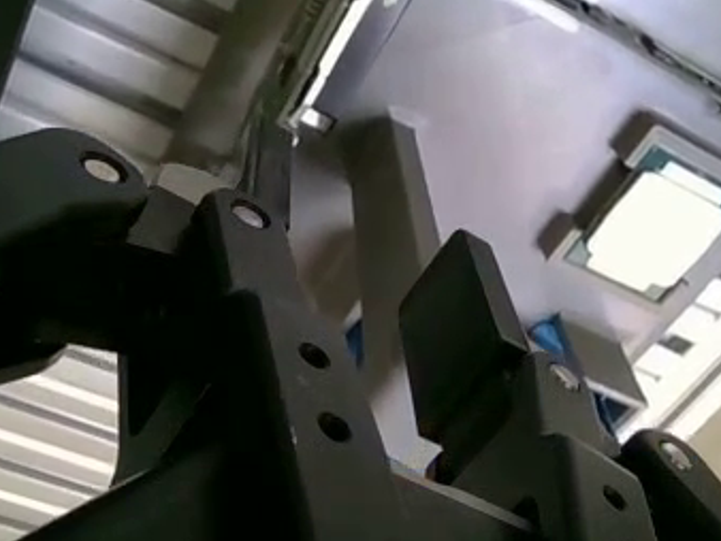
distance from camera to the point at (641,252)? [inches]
12in
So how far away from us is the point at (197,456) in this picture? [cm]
8cm
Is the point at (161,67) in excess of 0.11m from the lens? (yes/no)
yes
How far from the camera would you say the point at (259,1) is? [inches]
11in
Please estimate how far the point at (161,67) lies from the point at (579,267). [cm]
17cm
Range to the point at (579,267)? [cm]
32cm
